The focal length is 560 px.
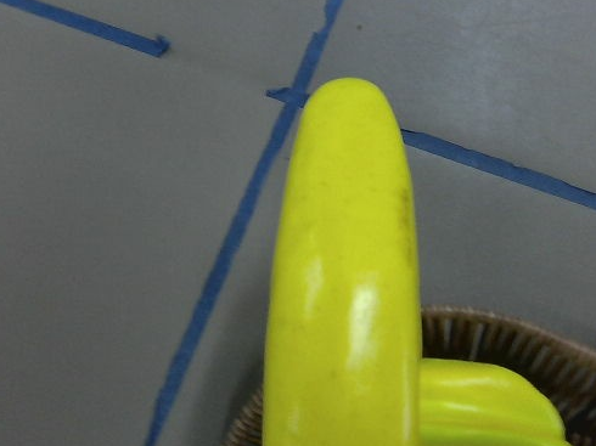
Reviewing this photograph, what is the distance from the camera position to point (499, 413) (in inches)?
9.48

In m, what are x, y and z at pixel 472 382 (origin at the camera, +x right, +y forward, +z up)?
(0.076, 0.252, -0.070)

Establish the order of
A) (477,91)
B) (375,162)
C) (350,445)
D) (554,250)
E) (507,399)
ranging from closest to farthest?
(350,445)
(375,162)
(507,399)
(554,250)
(477,91)

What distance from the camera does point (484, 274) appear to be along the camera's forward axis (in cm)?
31.6

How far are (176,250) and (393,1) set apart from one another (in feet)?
0.675

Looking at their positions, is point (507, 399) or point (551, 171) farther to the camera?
point (551, 171)

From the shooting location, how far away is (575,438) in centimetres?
28.6

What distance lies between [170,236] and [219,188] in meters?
0.040

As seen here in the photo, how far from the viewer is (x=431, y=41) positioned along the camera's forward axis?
346mm

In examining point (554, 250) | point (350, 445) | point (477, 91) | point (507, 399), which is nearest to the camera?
point (350, 445)

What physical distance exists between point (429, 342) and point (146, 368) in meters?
0.156

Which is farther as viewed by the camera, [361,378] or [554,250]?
[554,250]

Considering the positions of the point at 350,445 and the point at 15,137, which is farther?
the point at 15,137

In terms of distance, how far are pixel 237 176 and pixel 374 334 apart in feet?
0.746

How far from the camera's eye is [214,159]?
339mm

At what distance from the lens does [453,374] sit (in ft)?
0.837

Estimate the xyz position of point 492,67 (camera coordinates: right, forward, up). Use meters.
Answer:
(0.117, 0.341, 0.094)

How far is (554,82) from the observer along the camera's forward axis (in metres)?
0.337

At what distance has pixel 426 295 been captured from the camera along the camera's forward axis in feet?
1.034

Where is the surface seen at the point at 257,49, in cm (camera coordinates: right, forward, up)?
(-2.6, 35.2, 11.0)

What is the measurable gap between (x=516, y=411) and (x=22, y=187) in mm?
298

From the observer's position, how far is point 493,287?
31.5 centimetres

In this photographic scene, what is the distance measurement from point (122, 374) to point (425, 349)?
0.166 meters
